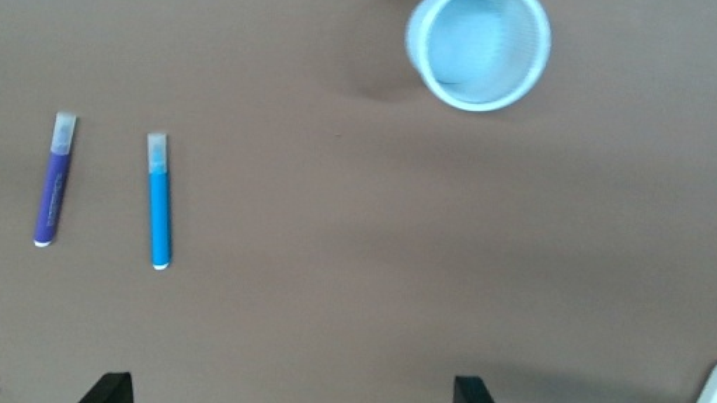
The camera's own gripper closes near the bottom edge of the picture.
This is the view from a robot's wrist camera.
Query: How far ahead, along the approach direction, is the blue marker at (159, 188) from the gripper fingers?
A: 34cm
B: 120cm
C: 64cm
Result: A: 34cm
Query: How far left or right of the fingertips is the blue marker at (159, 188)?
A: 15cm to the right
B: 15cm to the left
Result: B: 15cm to the left
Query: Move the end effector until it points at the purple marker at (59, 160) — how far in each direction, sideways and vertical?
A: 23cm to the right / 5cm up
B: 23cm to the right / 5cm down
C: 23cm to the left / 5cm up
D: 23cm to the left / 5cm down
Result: C: 23cm to the left / 5cm up
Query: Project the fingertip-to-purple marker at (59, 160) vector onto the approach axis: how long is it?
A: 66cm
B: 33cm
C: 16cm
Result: B: 33cm
